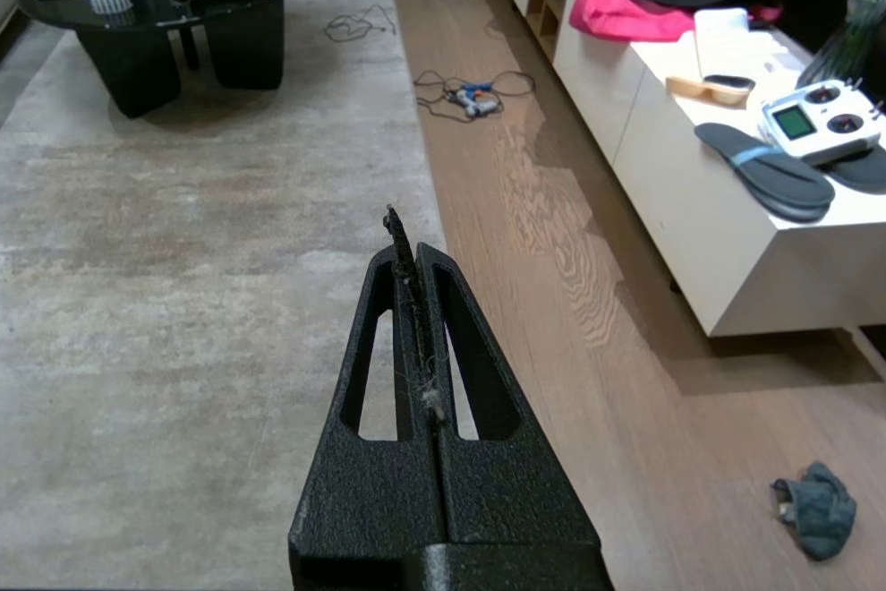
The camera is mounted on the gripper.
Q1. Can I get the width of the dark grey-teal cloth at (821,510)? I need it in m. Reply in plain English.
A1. A grasp on the dark grey-teal cloth at (821,510) requires a jaw opening of about 0.113 meters.

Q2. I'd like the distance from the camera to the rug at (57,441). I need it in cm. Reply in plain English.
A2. The distance from the camera to the rug at (57,441) is 117.9 centimeters.

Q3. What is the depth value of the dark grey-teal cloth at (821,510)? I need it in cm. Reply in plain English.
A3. The distance from the camera to the dark grey-teal cloth at (821,510) is 97.6 centimeters.

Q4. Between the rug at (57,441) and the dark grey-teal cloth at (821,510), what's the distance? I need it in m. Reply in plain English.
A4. The rug at (57,441) and the dark grey-teal cloth at (821,510) sit about 1.419 meters from each other.

